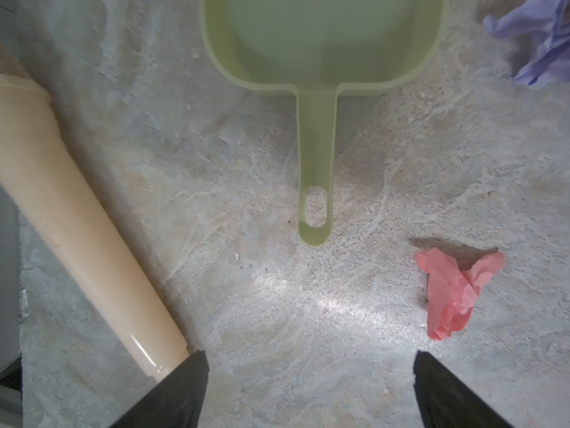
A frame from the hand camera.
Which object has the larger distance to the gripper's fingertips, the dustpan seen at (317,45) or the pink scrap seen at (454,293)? The dustpan
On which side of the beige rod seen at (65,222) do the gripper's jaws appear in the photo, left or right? Right
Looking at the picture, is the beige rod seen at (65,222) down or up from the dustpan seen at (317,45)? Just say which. Down
